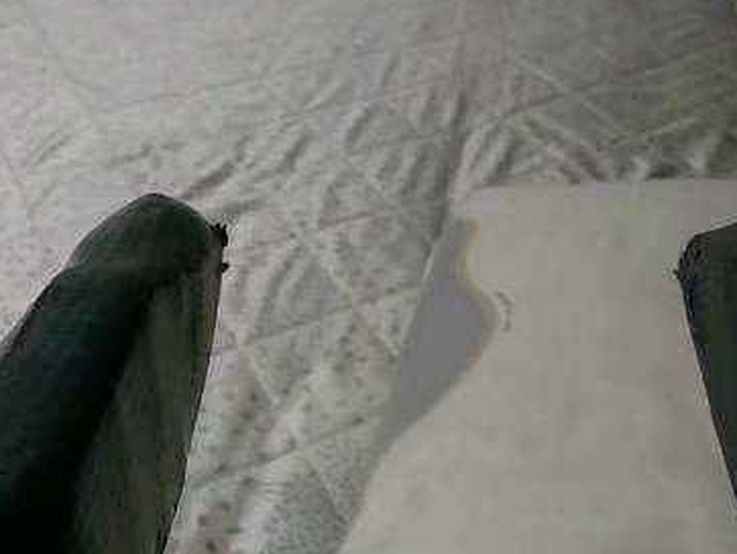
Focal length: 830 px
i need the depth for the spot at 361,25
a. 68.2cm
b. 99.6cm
b.
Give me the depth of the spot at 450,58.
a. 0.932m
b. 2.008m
a.
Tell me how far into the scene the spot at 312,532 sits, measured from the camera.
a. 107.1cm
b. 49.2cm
b.
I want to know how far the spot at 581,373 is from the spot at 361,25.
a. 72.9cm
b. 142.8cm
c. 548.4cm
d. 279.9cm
a.
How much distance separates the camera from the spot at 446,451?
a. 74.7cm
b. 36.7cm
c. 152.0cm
b.
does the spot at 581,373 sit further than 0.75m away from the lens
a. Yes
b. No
b.
